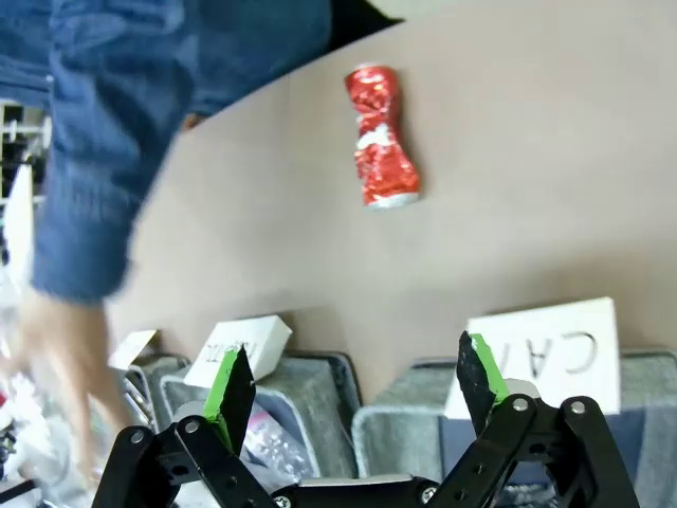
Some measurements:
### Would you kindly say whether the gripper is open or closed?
It is open.

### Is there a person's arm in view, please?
Yes, an arm in a blue sleeve is visible on the left.

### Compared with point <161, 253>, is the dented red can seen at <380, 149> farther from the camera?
no

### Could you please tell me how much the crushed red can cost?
Sorry, I can't tell its price.

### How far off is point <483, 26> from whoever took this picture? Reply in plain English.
Its depth is about 295 millimeters.

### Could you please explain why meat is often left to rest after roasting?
Resting helps the meat keep more of its juices when it is sliced.

